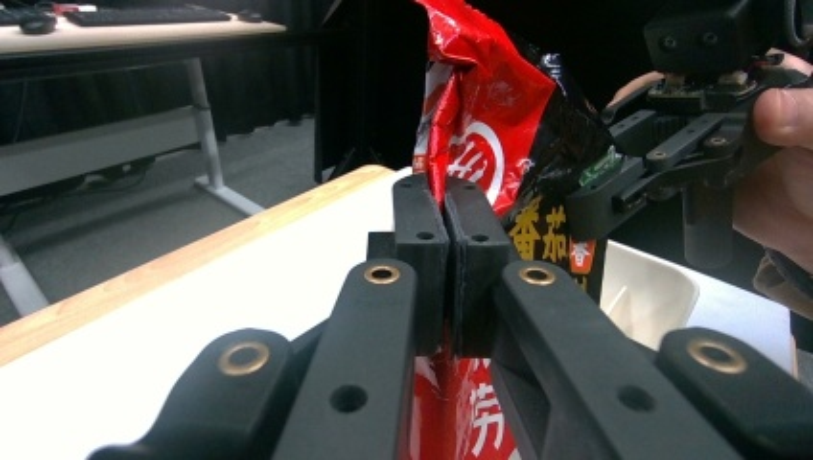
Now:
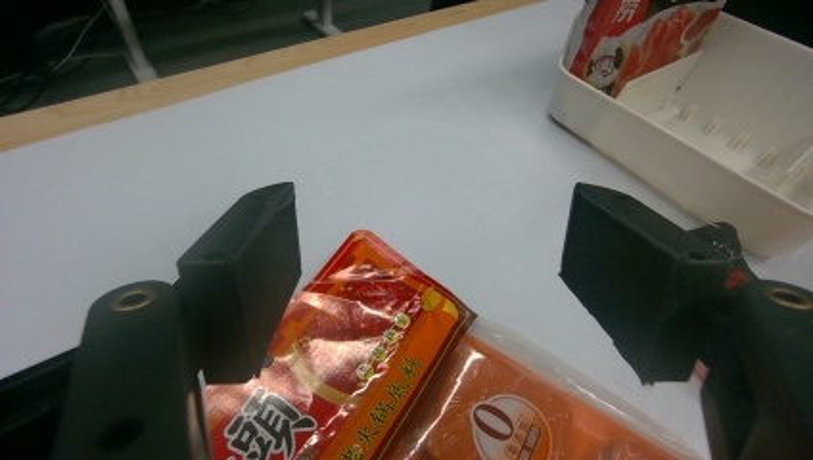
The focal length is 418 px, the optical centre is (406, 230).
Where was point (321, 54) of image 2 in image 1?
[150, 281]
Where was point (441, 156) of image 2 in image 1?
hidden
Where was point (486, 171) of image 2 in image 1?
hidden
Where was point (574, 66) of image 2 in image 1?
hidden
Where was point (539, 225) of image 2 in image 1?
out of view
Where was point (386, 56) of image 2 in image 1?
[217, 275]
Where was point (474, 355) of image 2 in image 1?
out of view
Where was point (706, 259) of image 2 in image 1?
on the gripper
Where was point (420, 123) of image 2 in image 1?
hidden
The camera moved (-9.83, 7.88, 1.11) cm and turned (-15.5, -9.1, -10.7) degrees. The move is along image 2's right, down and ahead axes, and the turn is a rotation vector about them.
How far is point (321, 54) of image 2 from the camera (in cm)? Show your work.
In image 1: (150, 281)
Lens distortion: small
Corrected for the turn = (150, 281) rotated by (15.5, 9.1, 10.7) degrees = (236, 128)
Shift in x = 236 − 321 = -85 px
Pixels from centre = 236 − 406 = -170 px
Depth = (focal length × move right − pixels from centre × move ahead) / shift = (418 × (-9.83) − (-170) × 1.11) / (-85) = (-4108.94 − (-188.7)) / (-85) = -3920.24 / (-85) = 46.1 cm
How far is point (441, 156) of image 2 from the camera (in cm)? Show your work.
In image 1: hidden, so can't triangulate
Depth by eye ≈ 33.9 cm
